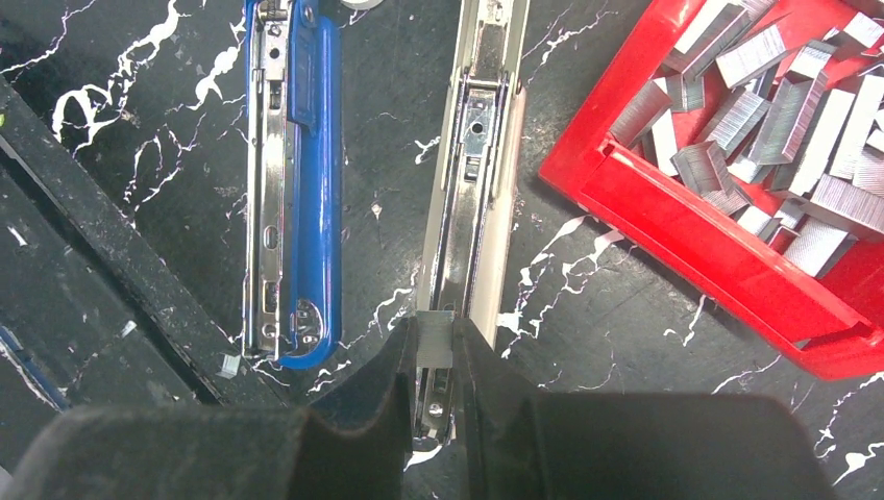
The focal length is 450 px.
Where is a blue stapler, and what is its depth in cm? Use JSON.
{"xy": [293, 47], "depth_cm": 16.9}
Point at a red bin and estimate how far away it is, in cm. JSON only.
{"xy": [817, 318], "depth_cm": 13.9}
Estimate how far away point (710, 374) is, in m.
0.18
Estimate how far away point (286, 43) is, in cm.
16.9
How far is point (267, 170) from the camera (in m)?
0.17
